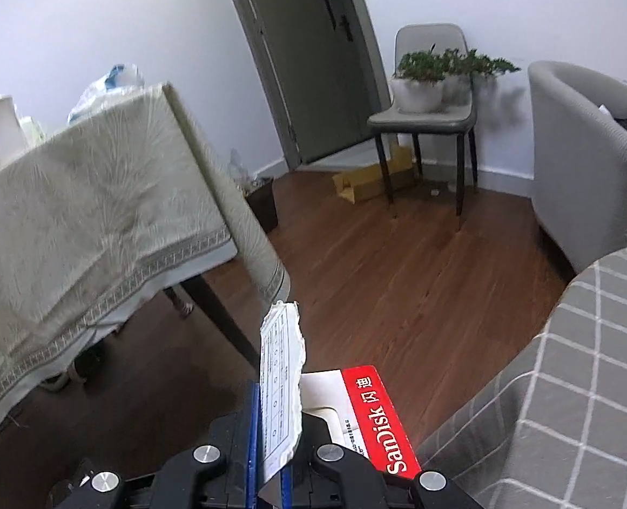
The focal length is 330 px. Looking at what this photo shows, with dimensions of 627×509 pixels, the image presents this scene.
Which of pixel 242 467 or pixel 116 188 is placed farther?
pixel 116 188

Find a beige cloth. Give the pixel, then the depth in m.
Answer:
(25, 273), 0.297 m

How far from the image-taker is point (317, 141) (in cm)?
240.7

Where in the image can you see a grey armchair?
[593, 165]

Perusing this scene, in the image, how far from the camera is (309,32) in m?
2.07

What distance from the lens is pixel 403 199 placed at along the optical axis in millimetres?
1562

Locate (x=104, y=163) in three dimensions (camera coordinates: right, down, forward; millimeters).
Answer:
(-264, -130, 360)

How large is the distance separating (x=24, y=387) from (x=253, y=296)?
0.87 meters

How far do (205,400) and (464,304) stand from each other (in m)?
0.79

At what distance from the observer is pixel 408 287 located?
3.358ft

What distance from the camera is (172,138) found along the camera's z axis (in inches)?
16.26

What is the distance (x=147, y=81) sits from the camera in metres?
1.44

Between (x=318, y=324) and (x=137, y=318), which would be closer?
(x=318, y=324)

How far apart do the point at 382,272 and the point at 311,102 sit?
1670 millimetres

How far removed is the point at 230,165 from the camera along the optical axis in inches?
56.97

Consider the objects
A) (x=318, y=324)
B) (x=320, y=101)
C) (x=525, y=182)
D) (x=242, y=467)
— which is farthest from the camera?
(x=320, y=101)

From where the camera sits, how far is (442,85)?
1.16m

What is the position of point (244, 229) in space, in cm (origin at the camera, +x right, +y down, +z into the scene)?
(-10.7, -4.0, 51.4)

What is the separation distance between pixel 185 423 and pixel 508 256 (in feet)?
3.83
